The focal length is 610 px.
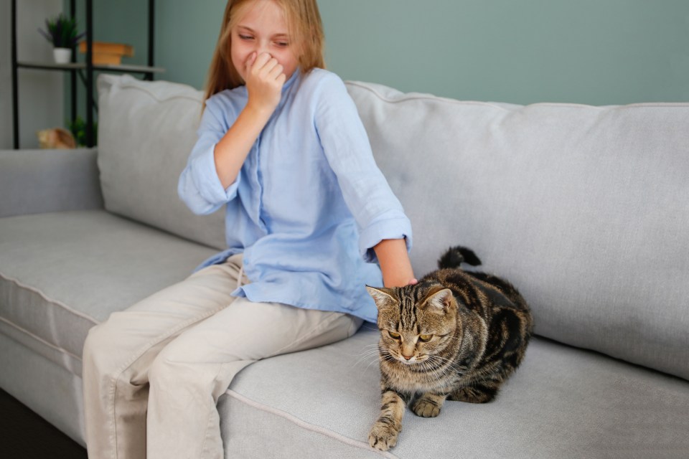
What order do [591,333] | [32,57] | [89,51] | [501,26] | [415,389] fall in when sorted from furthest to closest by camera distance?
[32,57] → [89,51] → [501,26] → [591,333] → [415,389]

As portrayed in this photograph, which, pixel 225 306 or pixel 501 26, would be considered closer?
pixel 225 306

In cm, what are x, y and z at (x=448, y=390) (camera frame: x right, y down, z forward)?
(17, 26, 99)

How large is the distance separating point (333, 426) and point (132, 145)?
1.45 m

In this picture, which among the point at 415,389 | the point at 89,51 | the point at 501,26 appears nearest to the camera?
the point at 415,389

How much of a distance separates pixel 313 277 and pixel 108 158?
1.24 m

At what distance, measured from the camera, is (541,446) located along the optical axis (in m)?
0.87

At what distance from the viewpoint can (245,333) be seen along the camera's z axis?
1106 mm

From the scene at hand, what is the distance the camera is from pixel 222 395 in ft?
3.48

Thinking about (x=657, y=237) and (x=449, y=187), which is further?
(x=449, y=187)

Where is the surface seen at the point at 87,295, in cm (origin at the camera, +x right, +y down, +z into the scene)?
(-61, 15, 144)

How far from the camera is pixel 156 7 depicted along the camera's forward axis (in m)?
3.02

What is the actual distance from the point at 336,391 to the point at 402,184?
0.57m

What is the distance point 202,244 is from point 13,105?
6.84 ft

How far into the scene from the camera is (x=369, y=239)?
1070 mm

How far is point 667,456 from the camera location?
0.86m

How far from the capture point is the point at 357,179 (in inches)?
44.5

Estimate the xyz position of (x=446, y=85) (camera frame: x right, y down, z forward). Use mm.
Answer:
(316, -448, 1906)

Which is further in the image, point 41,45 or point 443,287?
point 41,45

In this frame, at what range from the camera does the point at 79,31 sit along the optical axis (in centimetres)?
344

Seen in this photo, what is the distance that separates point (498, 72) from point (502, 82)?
3cm

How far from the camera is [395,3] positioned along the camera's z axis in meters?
2.01

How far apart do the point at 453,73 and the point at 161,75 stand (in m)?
1.77
